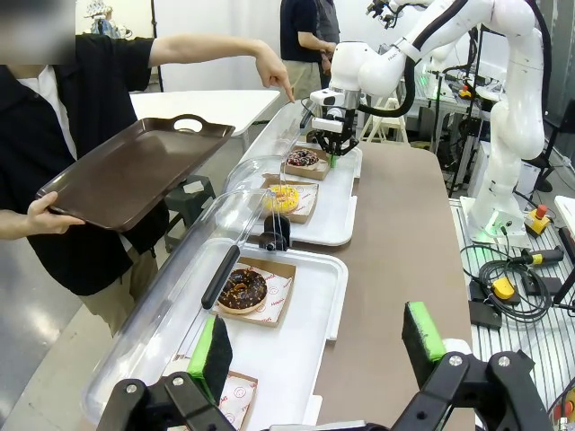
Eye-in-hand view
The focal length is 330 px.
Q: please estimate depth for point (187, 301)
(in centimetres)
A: 35.0 cm
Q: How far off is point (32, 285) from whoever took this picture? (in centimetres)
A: 170.8 cm
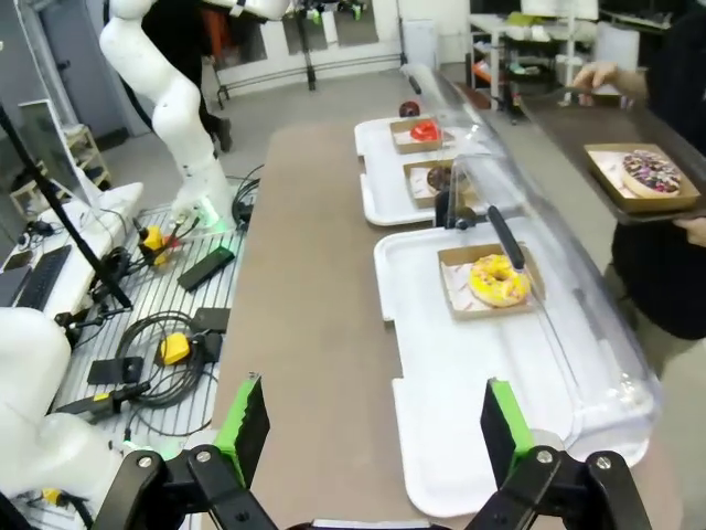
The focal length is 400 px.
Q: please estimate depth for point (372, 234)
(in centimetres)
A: 73.3 cm
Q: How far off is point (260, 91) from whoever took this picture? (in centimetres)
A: 407.6 cm
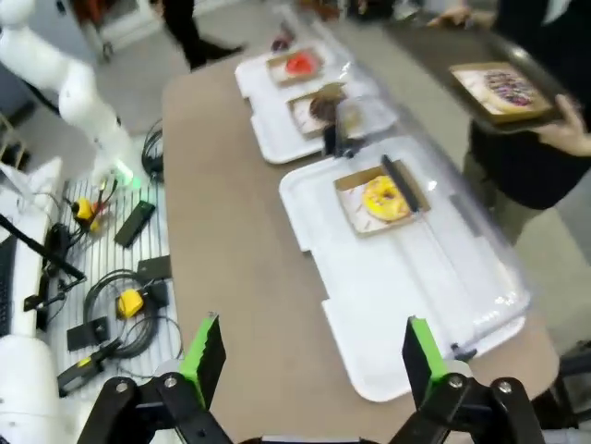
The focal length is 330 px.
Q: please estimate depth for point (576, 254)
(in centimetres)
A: 131.0 cm
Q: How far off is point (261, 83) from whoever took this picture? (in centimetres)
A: 88.2 cm
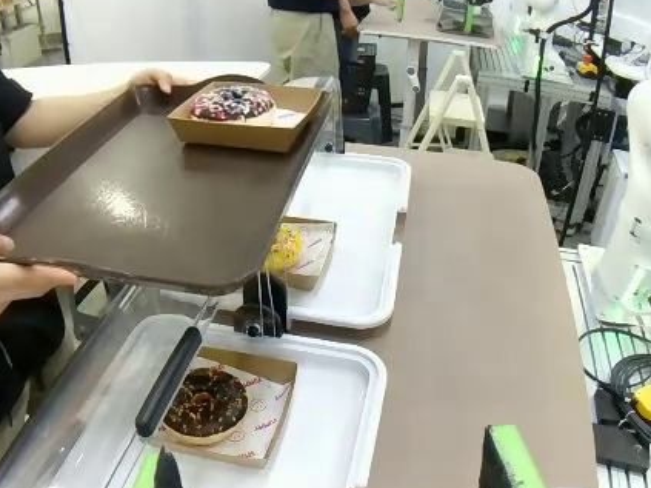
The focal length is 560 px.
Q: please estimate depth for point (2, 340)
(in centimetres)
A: 63.5 cm
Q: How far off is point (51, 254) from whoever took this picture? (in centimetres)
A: 43.4 cm
